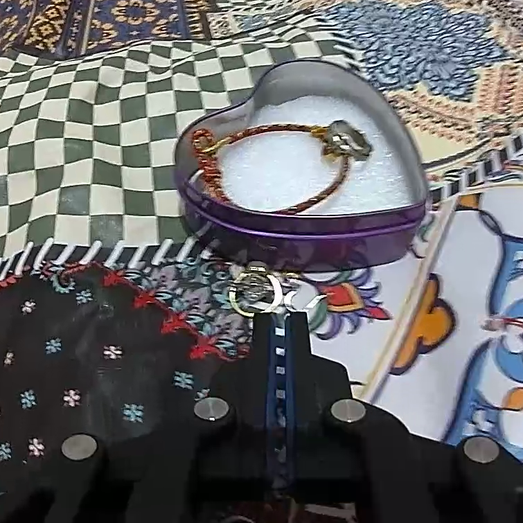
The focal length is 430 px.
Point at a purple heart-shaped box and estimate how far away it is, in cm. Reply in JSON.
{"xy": [311, 242], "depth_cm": 15.6}
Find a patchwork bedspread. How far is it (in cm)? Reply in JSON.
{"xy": [46, 298], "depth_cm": 14.5}
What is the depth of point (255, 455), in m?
0.072
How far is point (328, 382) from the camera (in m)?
0.092
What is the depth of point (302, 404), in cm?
8.5
